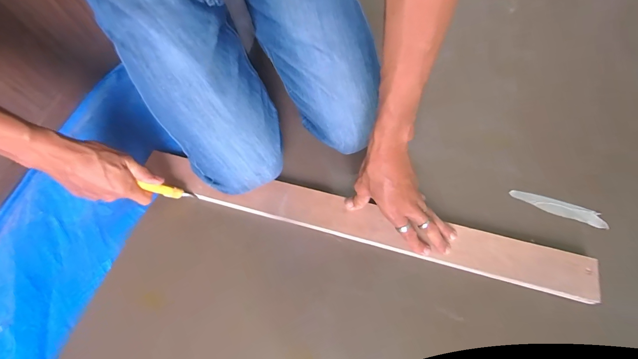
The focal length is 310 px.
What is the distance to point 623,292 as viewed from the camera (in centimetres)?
41.1

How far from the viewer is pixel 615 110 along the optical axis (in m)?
0.518

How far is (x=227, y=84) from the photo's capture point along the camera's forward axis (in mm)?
387

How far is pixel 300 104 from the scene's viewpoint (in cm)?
46.1

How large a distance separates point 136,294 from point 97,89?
37.2cm

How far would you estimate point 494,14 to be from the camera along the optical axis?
633mm

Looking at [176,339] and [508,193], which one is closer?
[176,339]

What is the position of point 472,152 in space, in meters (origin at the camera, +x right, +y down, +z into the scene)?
(0.257, -0.046, 0.520)

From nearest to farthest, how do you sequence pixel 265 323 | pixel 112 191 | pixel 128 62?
pixel 128 62 → pixel 112 191 → pixel 265 323

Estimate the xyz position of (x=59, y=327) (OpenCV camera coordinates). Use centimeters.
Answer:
(-35.2, 20.2, 42.3)

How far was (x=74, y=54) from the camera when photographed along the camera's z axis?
0.531 m

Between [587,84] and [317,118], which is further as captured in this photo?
[587,84]

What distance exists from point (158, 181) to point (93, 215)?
123 millimetres

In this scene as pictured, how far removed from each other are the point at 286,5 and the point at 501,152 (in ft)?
1.307

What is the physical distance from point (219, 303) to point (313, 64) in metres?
0.376

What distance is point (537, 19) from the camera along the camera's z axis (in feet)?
2.025

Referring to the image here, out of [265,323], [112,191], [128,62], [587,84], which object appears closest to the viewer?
[128,62]

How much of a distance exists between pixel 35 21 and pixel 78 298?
16.14 inches

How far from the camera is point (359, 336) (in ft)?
1.413

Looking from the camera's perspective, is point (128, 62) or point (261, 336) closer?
point (128, 62)

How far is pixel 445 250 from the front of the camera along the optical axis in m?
0.424

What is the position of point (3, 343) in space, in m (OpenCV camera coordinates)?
(-0.405, 0.211, 0.400)

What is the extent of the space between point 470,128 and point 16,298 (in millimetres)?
710
